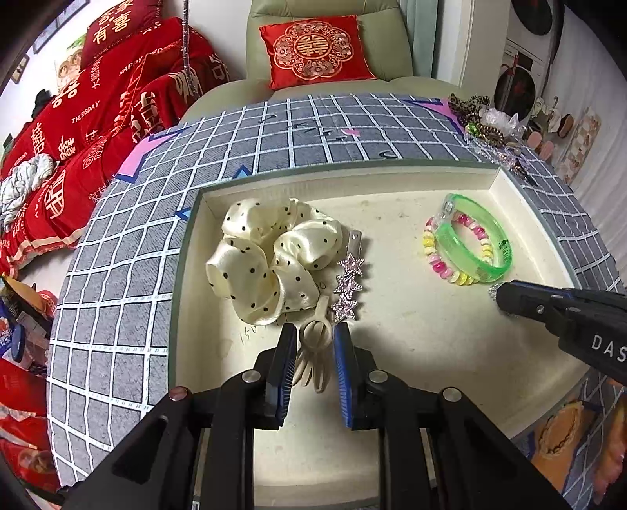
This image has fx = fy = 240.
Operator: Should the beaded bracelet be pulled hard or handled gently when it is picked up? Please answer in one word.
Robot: Gently
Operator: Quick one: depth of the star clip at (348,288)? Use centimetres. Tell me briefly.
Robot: 15 centimeters, roughly.
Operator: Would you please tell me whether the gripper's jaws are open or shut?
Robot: The gripper's jaws are open, with a gap between them.
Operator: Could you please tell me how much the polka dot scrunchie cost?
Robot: Can't tell from the photo
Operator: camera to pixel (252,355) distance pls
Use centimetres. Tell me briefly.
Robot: Roughly 13 centimeters from the viewpoint.
